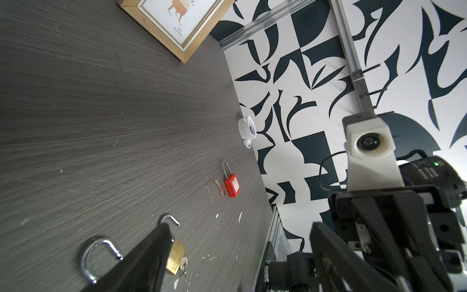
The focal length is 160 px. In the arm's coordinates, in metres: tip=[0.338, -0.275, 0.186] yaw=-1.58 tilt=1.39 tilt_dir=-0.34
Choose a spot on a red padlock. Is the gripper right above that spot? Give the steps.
Red padlock: pixel (231, 183)
Going straight down, the gripper lands at: (81, 260)
Gap right in the image ≈ 0.231 m
Gap up in the image ≈ 0.175 m
Image right, in the arm's axes = (cos(yaw), sin(yaw)) = (cos(-1.58), sin(-1.58)) = (-0.009, -1.000)
Image up, in the arm's axes = (-sin(yaw), cos(yaw)) = (1.000, -0.009)
Move = gap right × image right + gap up × image up = 0.231 × (-0.009, -1.000) + 0.175 × (1.000, -0.009) = (0.173, -0.233) m
Target = tip + move = (0.338, -0.275) + (0.173, -0.233) = (0.511, -0.508) m
Length of the move = √(0.173² + (-0.233)²) = 0.290 m
Lined up (within 0.02 m)? 0.290 ≥ 0.02, so no
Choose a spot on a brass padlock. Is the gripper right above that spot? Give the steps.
Brass padlock: pixel (177, 250)
Going straight down, the gripper lands at: (81, 260)
Gap right in the image ≈ 0.111 m
Gap up in the image ≈ 0.021 m
Image right, in the arm's axes = (cos(yaw), sin(yaw)) = (cos(-1.58), sin(-1.58)) = (-0.009, -1.000)
Image up, in the arm's axes = (-sin(yaw), cos(yaw)) = (1.000, -0.009)
Move = gap right × image right + gap up × image up = 0.111 × (-0.009, -1.000) + 0.021 × (1.000, -0.009) = (0.020, -0.111) m
Target = tip + move = (0.338, -0.275) + (0.020, -0.111) = (0.358, -0.386) m
Length of the move = √(0.020² + (-0.111)²) = 0.113 m
Lined up (within 0.02 m)? 0.113 ≥ 0.02, so no
